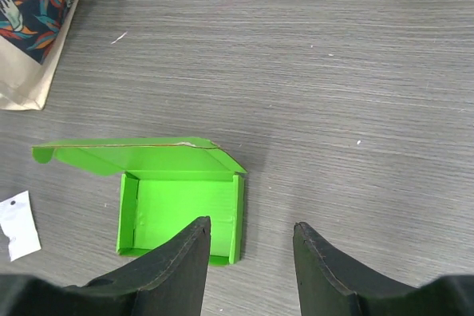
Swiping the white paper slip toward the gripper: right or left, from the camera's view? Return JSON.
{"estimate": "right"}
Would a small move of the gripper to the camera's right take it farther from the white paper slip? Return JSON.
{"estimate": "yes"}
